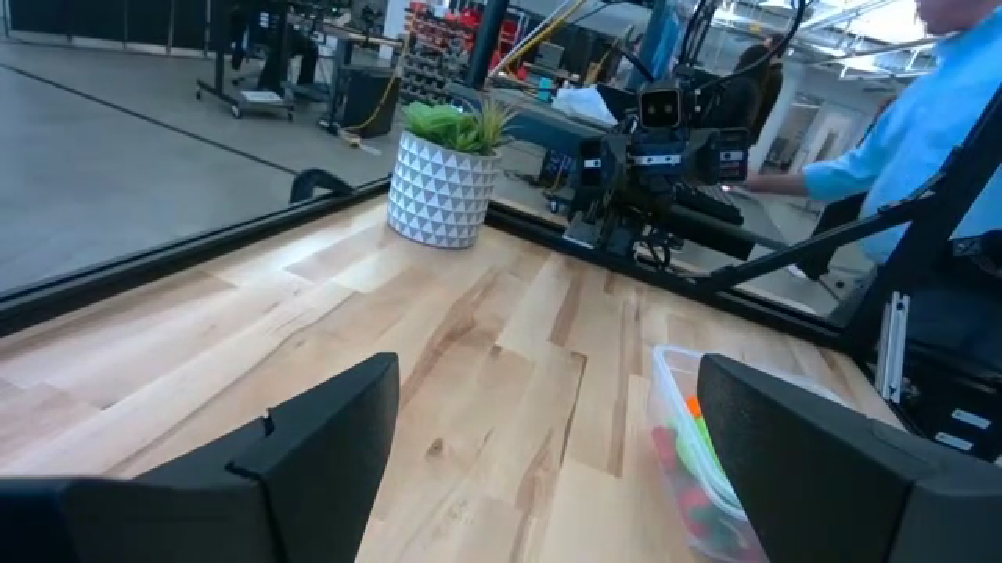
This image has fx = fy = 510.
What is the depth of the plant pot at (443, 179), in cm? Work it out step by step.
True span ≈ 11.8 cm
Edge pixels: (391, 181), (487, 206)
Apparent span = √((487 - 391)² + (206 - 181)²) = 99 px
Distance from the camera = focal length × true span / apparent span = 510 × 11.8 / 99 = 60.8 cm
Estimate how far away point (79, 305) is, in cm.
34.2
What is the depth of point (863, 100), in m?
3.595
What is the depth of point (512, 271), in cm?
59.3
